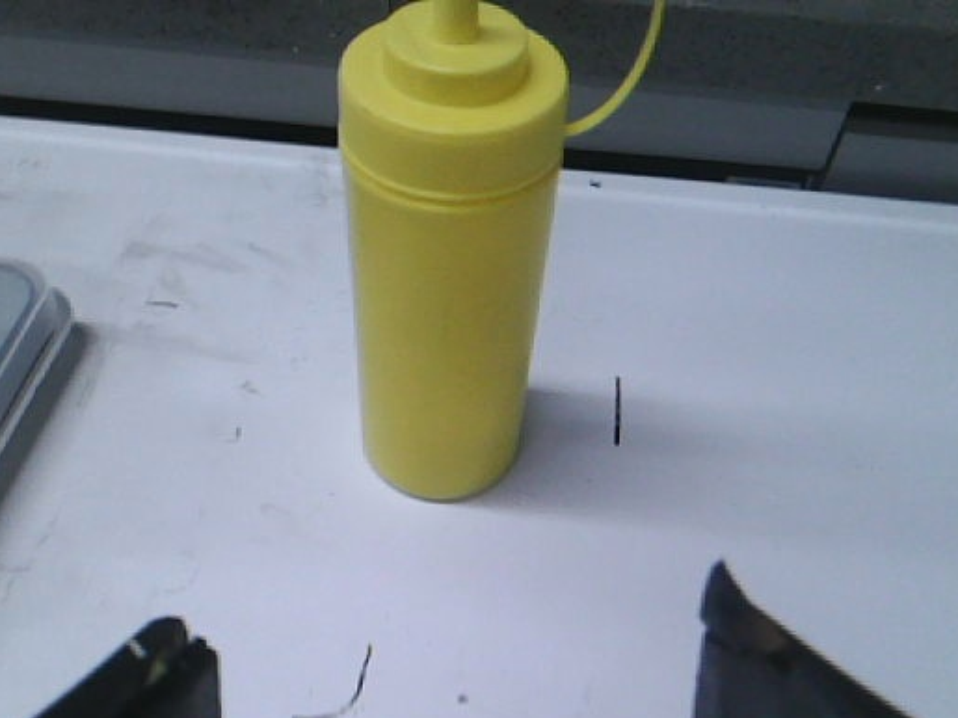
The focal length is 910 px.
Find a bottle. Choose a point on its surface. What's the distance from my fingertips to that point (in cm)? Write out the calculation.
Where the fingertips would meet: at (456, 676), depth ≈ 11.7 cm
Bottle: at (452, 93), depth ≈ 22.6 cm
Forward = object depth − fingertip depth = 22.6 − 11.7 = 10.9 cm
Right of the fingertips ≈ 0.2 cm
Down from the fingertips ≈ -11.3 cm
Total distance = √(forward² + right² + down²) = √(10.9² + 0.2² + (-11.3)²) = 15.7 cm
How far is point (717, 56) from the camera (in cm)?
42.0
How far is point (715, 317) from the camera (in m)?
0.42
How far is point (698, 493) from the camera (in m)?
0.36
